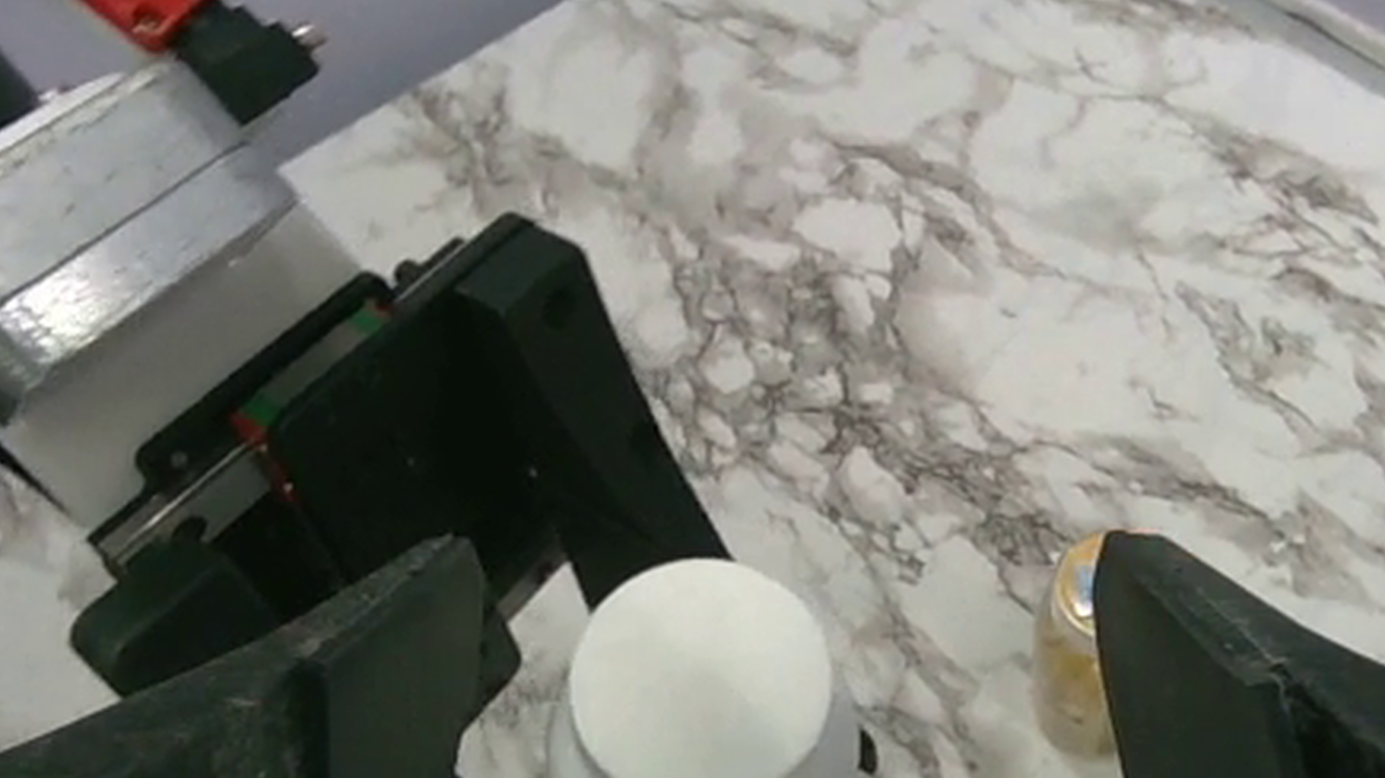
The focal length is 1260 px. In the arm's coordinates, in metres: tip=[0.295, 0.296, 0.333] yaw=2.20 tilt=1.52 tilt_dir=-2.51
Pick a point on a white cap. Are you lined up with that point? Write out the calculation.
White cap: at (700, 671)
Where the gripper would land if it went straight down: (824, 697)
Error right in the image ≈ -0.018 m
Error up in the image ≈ 0.004 m
Image right, in the arm's axes = (cos(yaw), sin(yaw)) = (cos(2.20), sin(2.20)) = (-0.589, 0.808)
Image up, in the arm's axes = (-sin(yaw), cos(yaw)) = (-0.808, -0.589)
Move = error right * image right + error up * image up = -0.018 * (-0.589, 0.808) + 0.004 * (-0.808, -0.589) = (0.007, -0.017) m
Target = tip + move = (0.295, 0.296) + (0.007, -0.017) = (0.302, 0.279) m
Length of the move = sqrt(0.007^2 + (-0.017)^2) = 0.018 m
Lined up (within 0.02 m)? 0.018 < 0.02, so yes
